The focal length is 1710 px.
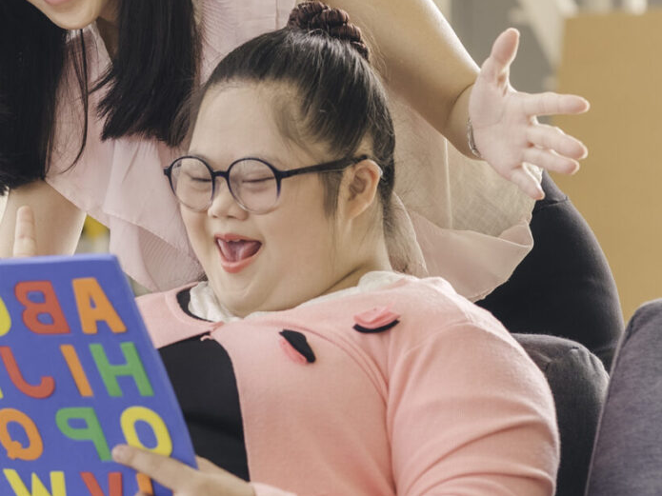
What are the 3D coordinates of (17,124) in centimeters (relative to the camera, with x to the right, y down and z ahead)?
(-35, -14, 190)

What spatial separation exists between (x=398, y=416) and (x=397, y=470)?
4 cm

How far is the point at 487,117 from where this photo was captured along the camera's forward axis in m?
1.69

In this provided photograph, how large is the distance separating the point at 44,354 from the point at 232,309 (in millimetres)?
339

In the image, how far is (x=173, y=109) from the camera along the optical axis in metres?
1.81

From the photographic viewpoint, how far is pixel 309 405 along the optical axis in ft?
4.66

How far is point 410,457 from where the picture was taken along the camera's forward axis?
54.1 inches

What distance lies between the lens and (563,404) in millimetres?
1730

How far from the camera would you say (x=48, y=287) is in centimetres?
120

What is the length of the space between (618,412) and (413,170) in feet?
1.33

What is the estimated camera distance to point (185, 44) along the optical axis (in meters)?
1.80

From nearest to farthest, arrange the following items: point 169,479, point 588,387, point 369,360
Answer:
1. point 169,479
2. point 369,360
3. point 588,387

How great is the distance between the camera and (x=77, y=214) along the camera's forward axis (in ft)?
6.63

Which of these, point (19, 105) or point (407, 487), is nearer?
point (407, 487)

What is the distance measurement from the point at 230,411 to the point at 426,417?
0.57 ft

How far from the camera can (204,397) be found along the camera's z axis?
4.78 ft

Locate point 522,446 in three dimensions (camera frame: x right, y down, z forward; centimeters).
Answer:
(15, 16, 136)

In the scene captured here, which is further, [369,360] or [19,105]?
[19,105]

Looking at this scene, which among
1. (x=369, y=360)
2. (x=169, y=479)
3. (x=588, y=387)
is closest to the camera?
(x=169, y=479)

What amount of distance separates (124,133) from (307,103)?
1.23 ft

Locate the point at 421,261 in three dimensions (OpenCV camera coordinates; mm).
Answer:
(89, 13, 1705)

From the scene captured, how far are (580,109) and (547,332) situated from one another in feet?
2.04
